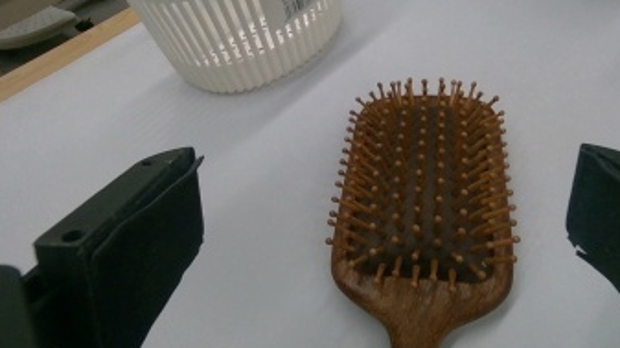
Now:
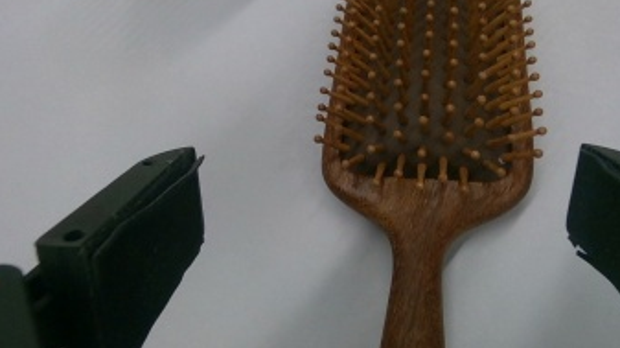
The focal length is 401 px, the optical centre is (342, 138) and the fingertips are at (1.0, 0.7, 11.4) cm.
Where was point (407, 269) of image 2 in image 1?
out of view
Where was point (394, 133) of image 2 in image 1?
[392, 238]
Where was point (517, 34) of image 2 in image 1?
[495, 156]
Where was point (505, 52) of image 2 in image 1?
[485, 171]
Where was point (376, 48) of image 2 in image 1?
[378, 165]
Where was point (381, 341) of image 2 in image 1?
out of view
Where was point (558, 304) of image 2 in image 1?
out of view
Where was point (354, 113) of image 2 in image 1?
[359, 219]
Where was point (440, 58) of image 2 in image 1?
[431, 175]
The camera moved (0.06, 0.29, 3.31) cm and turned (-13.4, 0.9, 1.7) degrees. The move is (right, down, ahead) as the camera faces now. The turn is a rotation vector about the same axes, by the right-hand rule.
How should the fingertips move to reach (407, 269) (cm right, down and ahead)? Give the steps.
Same point in image 1: out of view, so can't triangulate
Depth: about 13.7 cm
Right of the camera = (x - centre x) * depth / focal length = (407 - 342) * 13.7 / 401 = 2.2 cm
Down from the camera = (y - centre y) * depth / focal length = (269 - 138) * 13.7 / 401 = 4.5 cm
Offset = (right, down, depth) - fingertips = (2.2, 4.5, 13.7) - (1.0, 0.7, 11.4) = (1.2, 3.8, 2.3) cm
Would closing now pinch that exact spot? no
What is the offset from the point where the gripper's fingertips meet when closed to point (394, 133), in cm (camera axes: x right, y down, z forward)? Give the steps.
Same point in image 1: (392, 238)
Lens distortion: small
Corrected for the turn = (392, 238) rotated by (13.4, -0.9, -1.7) degrees = (386, 141)
Parallax in x = 386 - 394 = -8 px, too small to triangulate
Depth: about 13.8 cm
Right of the camera = (x - centre x) * depth / focal length = (394 - 342) * 13.8 / 401 = 1.8 cm
Down from the camera = (y - centre y) * depth / focal length = (133 - 138) * 13.8 / 401 = -0.2 cm
Offset = (right, down, depth) - fingertips = (1.8, -0.2, 13.8) - (1.0, 0.7, 11.4) = (0.8, -0.9, 2.4) cm
Would closing now pinch that exact spot? no
